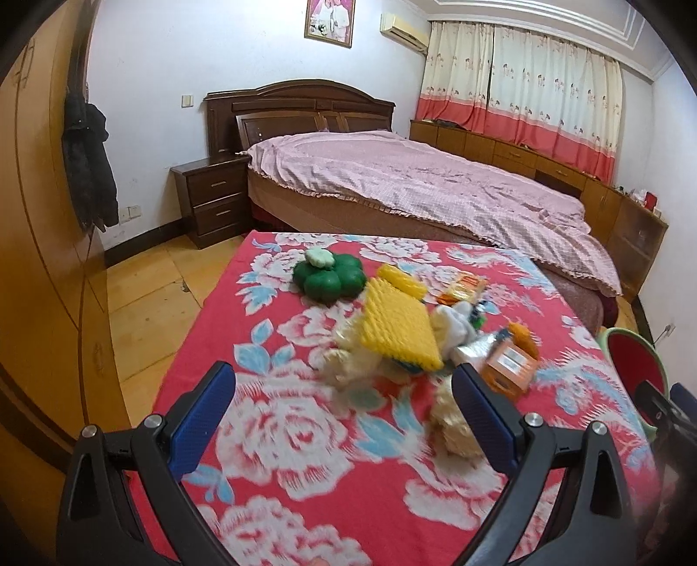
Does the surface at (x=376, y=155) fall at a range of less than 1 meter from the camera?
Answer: No
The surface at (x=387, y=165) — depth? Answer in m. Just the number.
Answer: 1.40
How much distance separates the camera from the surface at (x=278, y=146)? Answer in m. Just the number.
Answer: 1.48
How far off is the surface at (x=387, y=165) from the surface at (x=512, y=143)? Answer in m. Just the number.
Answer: 2.05
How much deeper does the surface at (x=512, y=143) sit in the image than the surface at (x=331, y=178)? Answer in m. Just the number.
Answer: 1.13
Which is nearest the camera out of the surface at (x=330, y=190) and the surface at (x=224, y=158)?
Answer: surface at (x=330, y=190)
